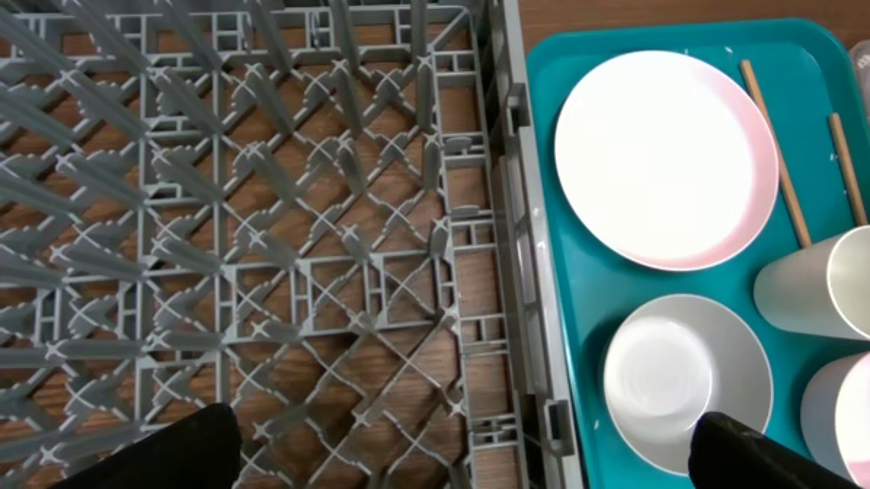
Is the grey dish rack at [176, 312] beyond where the jaws end up after a 40 centimeters advance along their pointing direction? (yes/no)
Answer: No.
In the left-right direction, how far is the white bowl at [687, 363] from the fingers?
Answer: Right by 16.7 centimeters.
Question for the scene: gripper goes 10 centimeters ahead in its facing direction — is the cup at [829, 290] still beyond it? (yes/no)
Answer: Yes.
In the photo, does the grey dish rack at [176, 312] appear to the left of the hand? (yes/no)
Answer: Yes.
Compute the distance along the gripper's forward axis from the finger tips to the white bowl at [687, 363].
Answer: 21.7 centimeters.
Is the cup at [829, 290] positioned to the left or right of the gripper in this frame?
Answer: Right.
